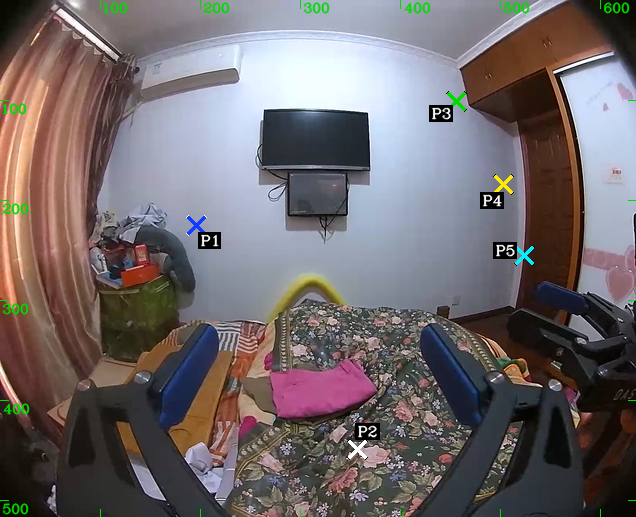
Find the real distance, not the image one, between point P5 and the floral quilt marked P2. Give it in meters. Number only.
2.58

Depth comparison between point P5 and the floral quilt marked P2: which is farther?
point P5

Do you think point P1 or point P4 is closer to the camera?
point P1

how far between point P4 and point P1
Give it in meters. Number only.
2.75

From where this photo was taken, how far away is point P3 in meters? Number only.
1.64

